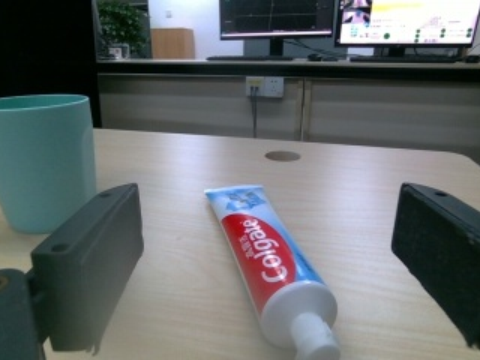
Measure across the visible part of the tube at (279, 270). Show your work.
Real size: about 3.5 cm
Endpoints: (246, 284), (307, 259)
Size in pixels = sqrt((307 - 246)^2 + (284 - 259)^2) = 66 px
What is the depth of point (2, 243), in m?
0.248
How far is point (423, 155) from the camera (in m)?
0.455
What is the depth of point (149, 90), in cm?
155.2
